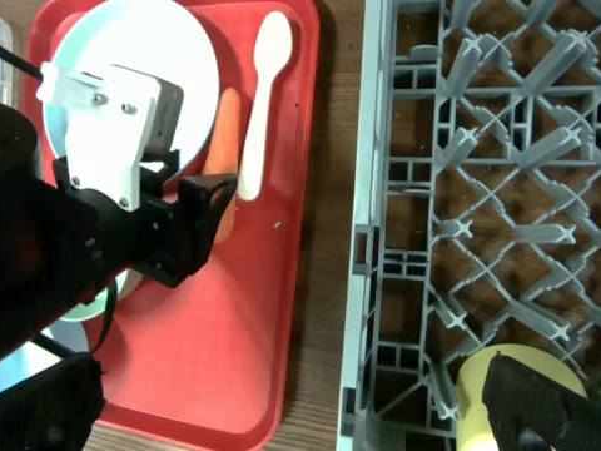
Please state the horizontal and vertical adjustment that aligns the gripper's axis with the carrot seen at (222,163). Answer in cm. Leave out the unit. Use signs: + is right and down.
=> [-5.9, 2.3]
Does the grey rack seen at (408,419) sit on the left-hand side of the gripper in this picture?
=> no
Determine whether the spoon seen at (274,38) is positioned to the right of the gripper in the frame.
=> no
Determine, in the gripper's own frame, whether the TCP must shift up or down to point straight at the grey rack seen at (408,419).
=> down
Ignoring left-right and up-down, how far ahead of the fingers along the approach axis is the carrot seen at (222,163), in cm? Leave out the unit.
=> 25.5
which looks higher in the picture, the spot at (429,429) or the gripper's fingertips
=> the gripper's fingertips
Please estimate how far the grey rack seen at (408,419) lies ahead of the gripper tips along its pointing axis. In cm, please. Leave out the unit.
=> 14.8
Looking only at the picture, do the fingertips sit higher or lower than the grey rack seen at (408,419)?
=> higher
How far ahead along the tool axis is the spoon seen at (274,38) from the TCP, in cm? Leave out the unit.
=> 30.3
